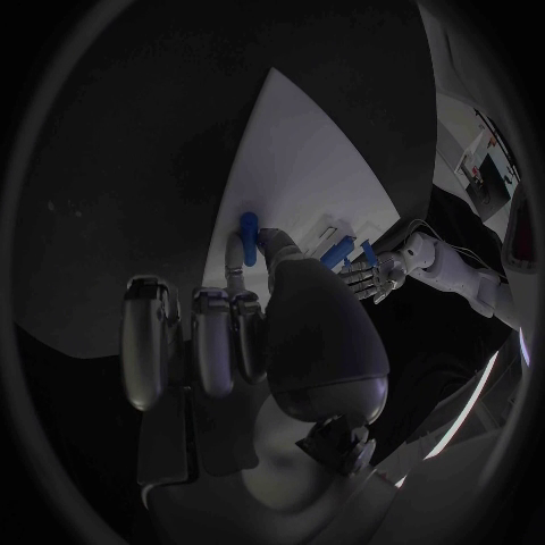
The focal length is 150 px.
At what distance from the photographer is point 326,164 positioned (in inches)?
4.06

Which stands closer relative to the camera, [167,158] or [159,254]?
[167,158]

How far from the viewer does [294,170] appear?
0.099m

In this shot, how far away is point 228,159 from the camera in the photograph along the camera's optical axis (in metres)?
0.080

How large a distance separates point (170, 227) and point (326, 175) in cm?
12.9

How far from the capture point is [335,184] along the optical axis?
12.3 centimetres

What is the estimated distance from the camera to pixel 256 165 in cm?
8.6

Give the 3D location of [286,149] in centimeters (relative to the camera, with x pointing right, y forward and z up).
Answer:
(1.1, 8.5, 6.2)

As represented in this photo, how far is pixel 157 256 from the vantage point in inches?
4.61

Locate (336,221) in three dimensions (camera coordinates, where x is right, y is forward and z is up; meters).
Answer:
(0.081, 0.169, 0.048)

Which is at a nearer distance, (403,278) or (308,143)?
(308,143)

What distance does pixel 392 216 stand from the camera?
238 mm

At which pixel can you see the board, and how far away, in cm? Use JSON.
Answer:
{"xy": [308, 159], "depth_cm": 9.5}

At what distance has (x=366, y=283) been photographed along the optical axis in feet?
1.204

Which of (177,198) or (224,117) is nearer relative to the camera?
(224,117)

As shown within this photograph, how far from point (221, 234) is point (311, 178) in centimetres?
8.1

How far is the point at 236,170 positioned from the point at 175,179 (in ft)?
0.125

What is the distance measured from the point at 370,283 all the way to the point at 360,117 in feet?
1.222
